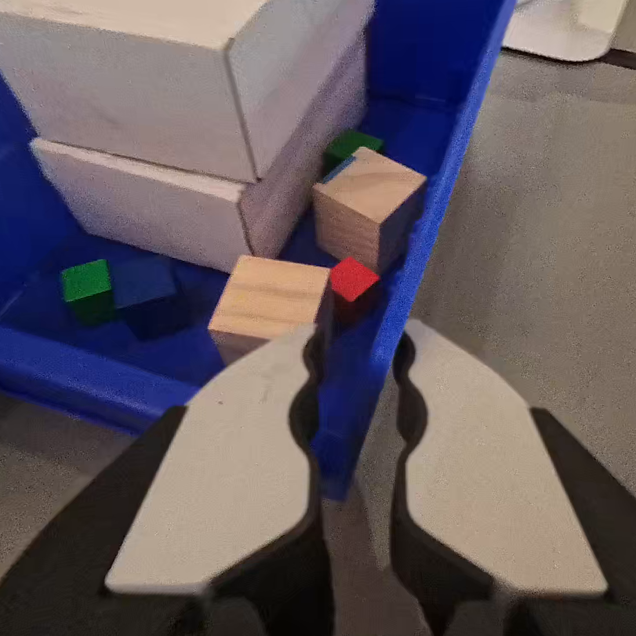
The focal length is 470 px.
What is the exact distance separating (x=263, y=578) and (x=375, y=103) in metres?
0.322

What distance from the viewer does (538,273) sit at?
239 millimetres

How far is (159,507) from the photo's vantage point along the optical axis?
0.238 feet

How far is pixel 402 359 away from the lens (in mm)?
112

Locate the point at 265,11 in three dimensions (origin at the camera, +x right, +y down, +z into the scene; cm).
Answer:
(-1.7, -10.4, 17.4)

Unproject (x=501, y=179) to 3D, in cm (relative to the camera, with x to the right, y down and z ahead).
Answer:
(11.2, -8.2, 28.3)

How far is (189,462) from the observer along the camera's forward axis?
81mm

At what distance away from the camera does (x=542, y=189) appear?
0.904 ft

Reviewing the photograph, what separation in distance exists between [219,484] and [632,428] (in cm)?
18.8

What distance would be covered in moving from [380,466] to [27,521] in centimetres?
13.8

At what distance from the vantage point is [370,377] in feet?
0.366

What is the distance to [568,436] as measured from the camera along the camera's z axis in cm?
8.1

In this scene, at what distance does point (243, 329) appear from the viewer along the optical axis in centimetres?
18.1

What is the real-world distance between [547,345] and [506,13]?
0.137 m

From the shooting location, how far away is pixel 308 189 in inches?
10.14

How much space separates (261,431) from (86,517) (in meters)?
0.031

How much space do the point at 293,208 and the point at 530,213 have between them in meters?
0.135

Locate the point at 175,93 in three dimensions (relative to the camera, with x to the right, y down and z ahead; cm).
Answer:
(-4.9, -7.7, 17.8)
